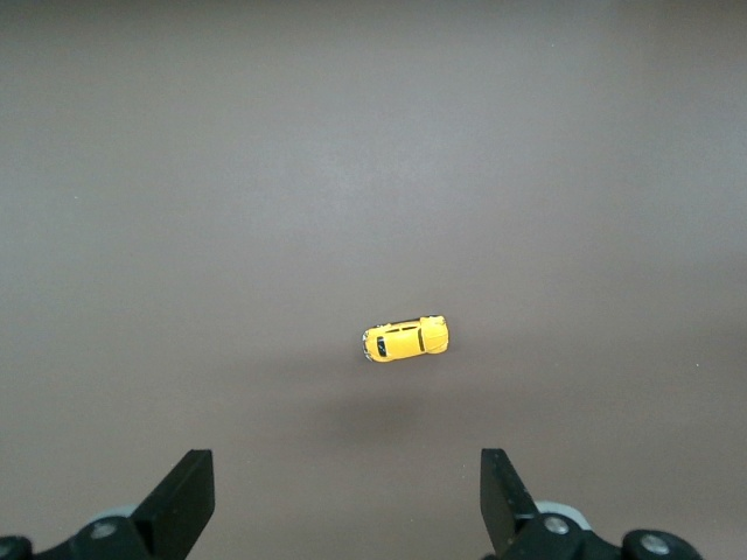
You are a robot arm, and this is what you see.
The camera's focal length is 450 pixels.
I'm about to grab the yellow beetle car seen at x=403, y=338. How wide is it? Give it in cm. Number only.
4.4
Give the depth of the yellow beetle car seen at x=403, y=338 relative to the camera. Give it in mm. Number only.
563
